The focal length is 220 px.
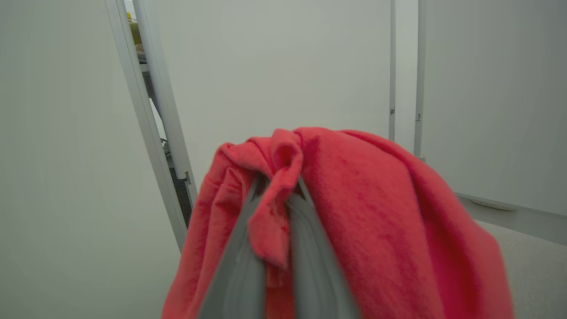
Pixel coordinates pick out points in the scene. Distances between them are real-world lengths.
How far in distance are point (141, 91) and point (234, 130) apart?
22.2 centimetres

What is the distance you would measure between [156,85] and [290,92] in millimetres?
366

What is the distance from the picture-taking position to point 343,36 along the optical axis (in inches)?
30.73

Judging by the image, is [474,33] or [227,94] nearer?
[227,94]

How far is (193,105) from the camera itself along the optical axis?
50.4cm

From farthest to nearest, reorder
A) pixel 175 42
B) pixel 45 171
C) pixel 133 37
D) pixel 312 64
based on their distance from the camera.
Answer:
pixel 312 64
pixel 175 42
pixel 133 37
pixel 45 171

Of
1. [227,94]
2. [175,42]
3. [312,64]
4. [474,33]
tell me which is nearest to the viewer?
[175,42]

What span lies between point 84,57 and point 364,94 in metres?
0.887

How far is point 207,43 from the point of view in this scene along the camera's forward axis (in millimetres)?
501

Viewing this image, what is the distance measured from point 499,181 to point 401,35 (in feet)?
2.430

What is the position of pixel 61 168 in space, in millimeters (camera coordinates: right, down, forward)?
(-389, 25, 368)

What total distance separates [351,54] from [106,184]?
846mm

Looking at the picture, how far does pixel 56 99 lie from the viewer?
1.158 ft

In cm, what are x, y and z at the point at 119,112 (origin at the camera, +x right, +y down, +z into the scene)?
(-31.5, -8.0, 41.4)

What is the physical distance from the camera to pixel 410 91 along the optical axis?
980mm

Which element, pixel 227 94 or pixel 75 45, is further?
pixel 227 94

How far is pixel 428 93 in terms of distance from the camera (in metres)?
0.949

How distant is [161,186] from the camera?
0.479m

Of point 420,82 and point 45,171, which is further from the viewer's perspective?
point 420,82

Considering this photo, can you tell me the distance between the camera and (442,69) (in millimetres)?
899

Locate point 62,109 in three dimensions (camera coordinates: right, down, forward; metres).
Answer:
(-0.380, -0.077, 0.360)

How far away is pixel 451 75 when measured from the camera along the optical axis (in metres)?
0.899

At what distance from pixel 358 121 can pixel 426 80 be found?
364 millimetres
